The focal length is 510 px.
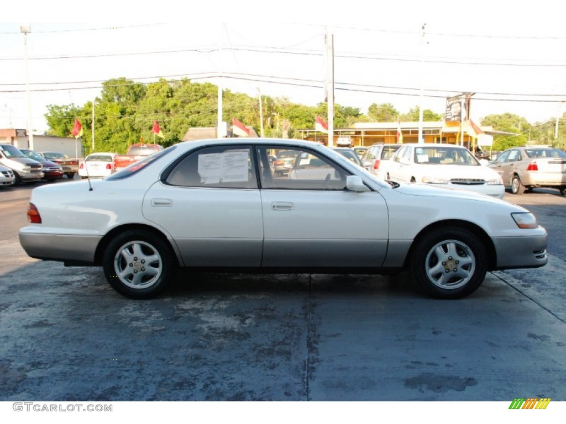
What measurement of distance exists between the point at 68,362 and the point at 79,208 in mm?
1727

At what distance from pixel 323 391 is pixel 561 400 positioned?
1438 mm

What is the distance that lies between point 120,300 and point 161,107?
212 feet

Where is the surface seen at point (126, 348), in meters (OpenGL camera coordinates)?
(-1.18, -1.03, -3.84)

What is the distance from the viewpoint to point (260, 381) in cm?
330

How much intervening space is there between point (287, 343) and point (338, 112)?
75.1 meters

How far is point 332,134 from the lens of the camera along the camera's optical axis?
25250mm

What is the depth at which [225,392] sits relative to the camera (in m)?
3.14

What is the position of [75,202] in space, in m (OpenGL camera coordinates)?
(-1.99, 0.09, -4.86)

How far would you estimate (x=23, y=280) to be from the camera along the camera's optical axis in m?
5.81

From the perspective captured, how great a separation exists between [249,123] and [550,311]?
5872cm

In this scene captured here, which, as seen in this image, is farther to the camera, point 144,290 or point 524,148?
point 524,148

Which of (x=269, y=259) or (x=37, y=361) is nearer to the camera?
(x=37, y=361)

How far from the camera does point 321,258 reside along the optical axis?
4.81 metres

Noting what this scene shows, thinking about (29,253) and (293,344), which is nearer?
(293,344)

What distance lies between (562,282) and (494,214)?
62.6 inches

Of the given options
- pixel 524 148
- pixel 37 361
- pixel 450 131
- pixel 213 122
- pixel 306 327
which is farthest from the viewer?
pixel 213 122

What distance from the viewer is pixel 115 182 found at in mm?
4922

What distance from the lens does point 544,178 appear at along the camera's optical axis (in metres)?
15.6

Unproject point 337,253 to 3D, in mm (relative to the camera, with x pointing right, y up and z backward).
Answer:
(522, -391, -4797)

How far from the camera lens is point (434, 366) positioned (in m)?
3.53

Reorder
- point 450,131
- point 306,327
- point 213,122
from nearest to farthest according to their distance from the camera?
point 306,327
point 450,131
point 213,122

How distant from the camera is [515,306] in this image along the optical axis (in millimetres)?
4863
